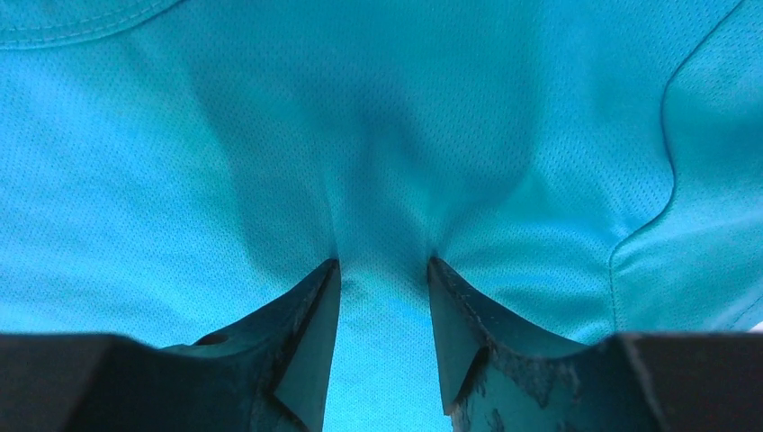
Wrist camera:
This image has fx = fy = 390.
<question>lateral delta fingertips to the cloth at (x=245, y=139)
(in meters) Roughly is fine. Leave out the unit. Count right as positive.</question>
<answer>-0.04</answer>
